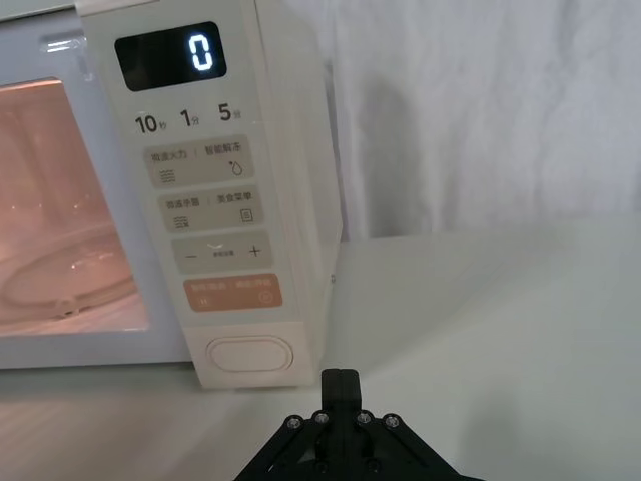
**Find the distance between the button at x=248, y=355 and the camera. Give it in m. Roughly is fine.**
0.25

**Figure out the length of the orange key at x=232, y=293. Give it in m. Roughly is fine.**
0.06

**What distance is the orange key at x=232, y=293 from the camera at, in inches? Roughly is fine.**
9

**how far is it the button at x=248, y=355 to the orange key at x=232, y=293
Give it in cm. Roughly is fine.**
5

